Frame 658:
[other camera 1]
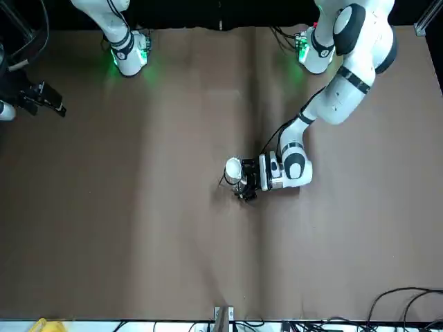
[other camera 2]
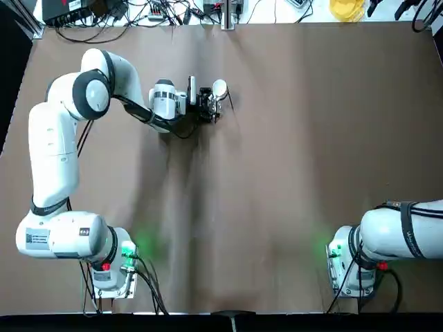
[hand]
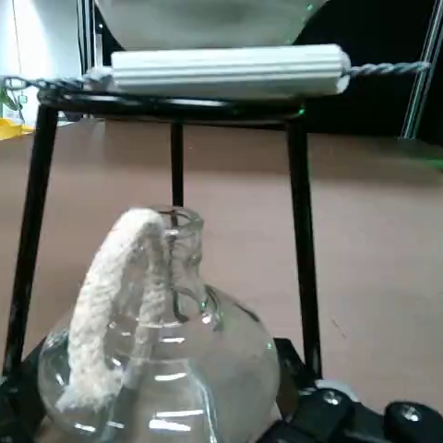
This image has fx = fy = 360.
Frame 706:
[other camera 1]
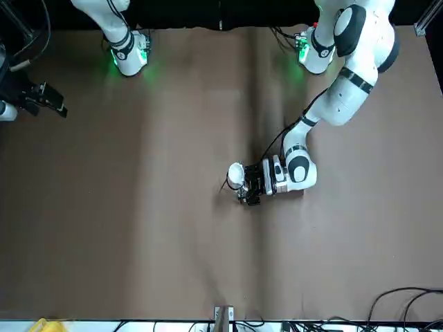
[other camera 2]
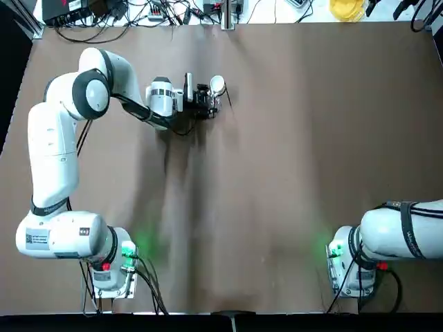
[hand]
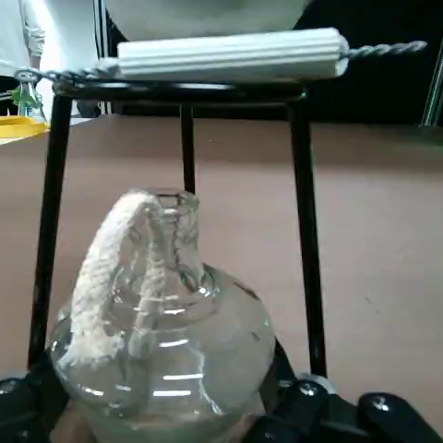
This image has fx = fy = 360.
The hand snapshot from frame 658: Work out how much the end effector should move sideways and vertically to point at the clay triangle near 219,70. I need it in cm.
1.7 cm to the right, then 9.8 cm up.
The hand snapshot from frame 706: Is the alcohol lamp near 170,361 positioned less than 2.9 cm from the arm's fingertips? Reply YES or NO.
NO.
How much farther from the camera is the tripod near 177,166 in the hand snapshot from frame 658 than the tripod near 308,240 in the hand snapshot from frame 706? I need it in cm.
9.4 cm.
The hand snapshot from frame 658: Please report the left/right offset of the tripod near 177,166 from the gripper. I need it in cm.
0.1 cm to the right.
